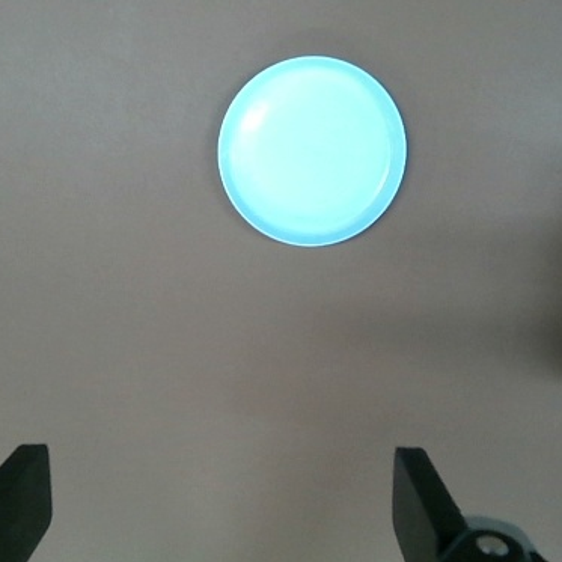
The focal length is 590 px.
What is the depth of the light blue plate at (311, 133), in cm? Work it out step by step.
True size ≈ 18.5 cm
Edge pixels: (219, 151), (406, 151)
Size in the image = 406 − 219 = 187 px
Distance from the camera = focal length × true size ÷ size in the image = 590 × 18.5 ÷ 187 = 58.4 cm
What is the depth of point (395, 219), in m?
0.600
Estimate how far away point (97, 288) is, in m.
0.636
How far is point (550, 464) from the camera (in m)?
0.632
